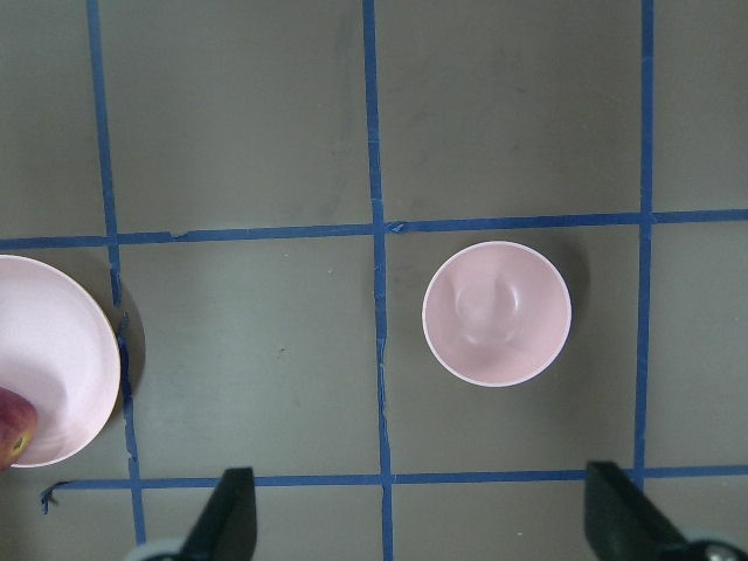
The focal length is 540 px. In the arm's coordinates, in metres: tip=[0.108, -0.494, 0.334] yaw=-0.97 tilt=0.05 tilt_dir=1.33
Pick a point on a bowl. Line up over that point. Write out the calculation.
Bowl: at (497, 304)
Spot straight below the gripper: (406, 321)
Offset right in the image ~ 0.081 m
Offset up in the image ~ 0.015 m
Image right, in the arm's axes = (cos(yaw), sin(yaw)) = (cos(-0.97), sin(-0.97)) = (0.565, -0.825)
Image up, in the arm's axes = (-sin(yaw), cos(yaw)) = (0.825, 0.565)
Move = offset right * image right + offset up * image up = 0.081 * (0.565, -0.825) + 0.015 * (0.825, 0.565) = (0.058, -0.058) m
Target = tip + move = (0.108, -0.494) + (0.058, -0.058) = (0.166, -0.552) m
Length of the move = sqrt(0.058**2 + (-0.058)**2) = 0.082 m
Lined up before moving (within 0.02 m)? 0.082 >= 0.02, so no
